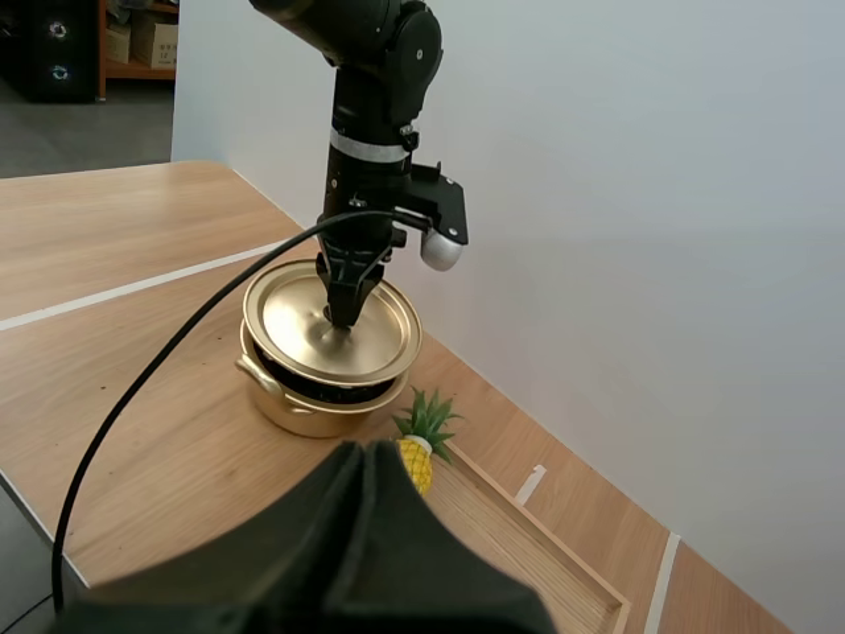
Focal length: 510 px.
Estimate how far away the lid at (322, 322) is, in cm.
47.0
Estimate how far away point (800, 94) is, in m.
0.397
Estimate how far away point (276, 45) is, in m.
0.668
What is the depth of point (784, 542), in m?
0.520
